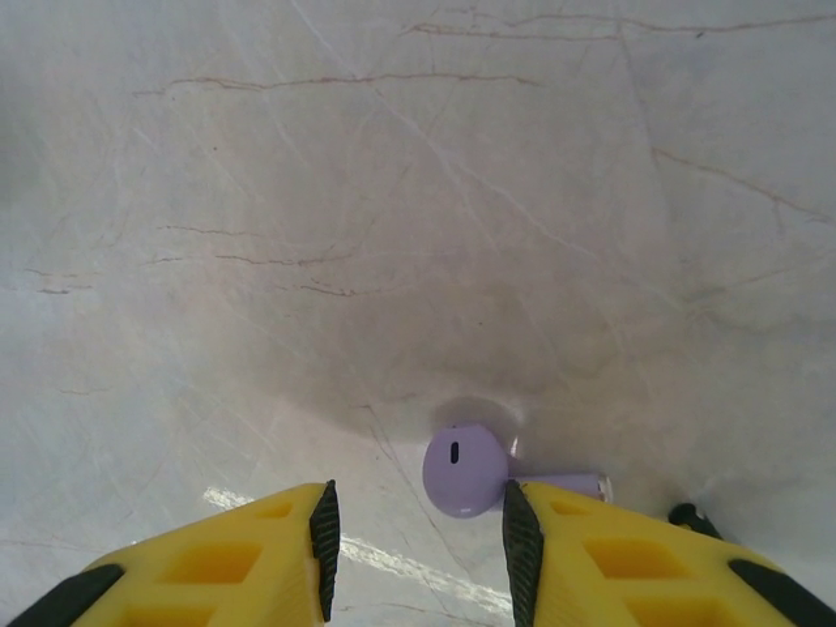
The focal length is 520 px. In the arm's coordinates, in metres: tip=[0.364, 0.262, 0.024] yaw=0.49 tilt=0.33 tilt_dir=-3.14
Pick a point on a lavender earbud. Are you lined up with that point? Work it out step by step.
Lavender earbud: pixel (465, 463)
Where the gripper would land: (428, 489)
Error right in the image ~ 0.007 m
Error up in the image ~ 0.007 m
Image right, in the arm's axes = (cos(yaw), sin(yaw)) = (cos(0.49), sin(0.49)) = (0.882, 0.471)
Image up, in the arm's axes = (-sin(yaw), cos(yaw)) = (-0.471, 0.882)
Move = error right * image right + error up * image up = 0.007 * (0.882, 0.471) + 0.007 * (-0.471, 0.882) = (0.003, 0.009) m
New position = tip + move = (0.364, 0.262) + (0.003, 0.009) = (0.367, 0.271) m
Length of the move = sqrt(0.003**2 + 0.009**2) = 0.009 m
Lined up (within 0.02 m)? 0.009 < 0.02, so yes
